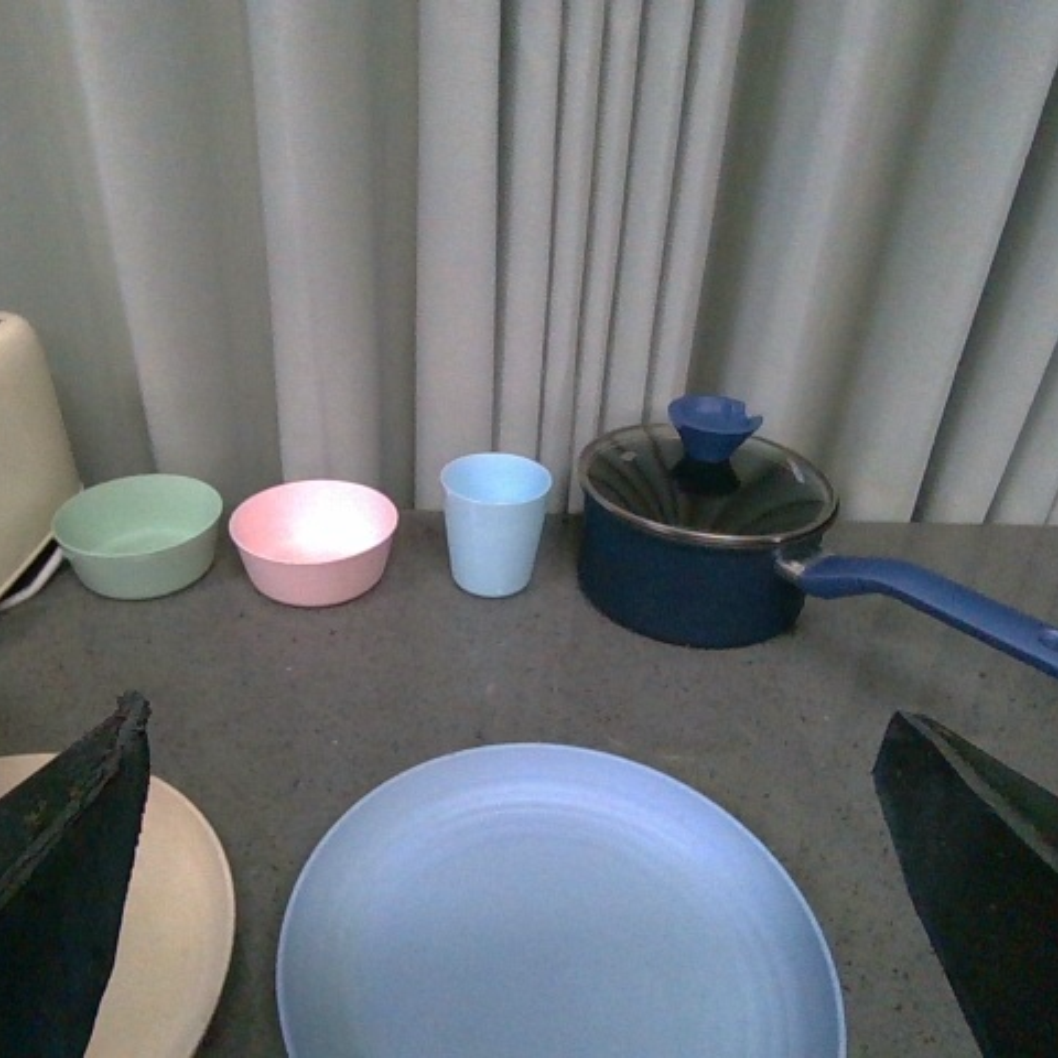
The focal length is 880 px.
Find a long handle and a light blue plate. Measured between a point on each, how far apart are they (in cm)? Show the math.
Long handle: pixel (823, 574), depth ≈ 50.8 cm
Light blue plate: pixel (510, 902), depth ≈ 39.5 cm
Difference in the image plane ≈ 23.9 cm
Depth difference = 50.8 - 39.5 = 11.3 cm
Total distance = √(difference in the image plane² + depth difference²) = √(23.9² + 11.3²) = 26.4 cm
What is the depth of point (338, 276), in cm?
61.7
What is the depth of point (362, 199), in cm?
60.1
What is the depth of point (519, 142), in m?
0.560
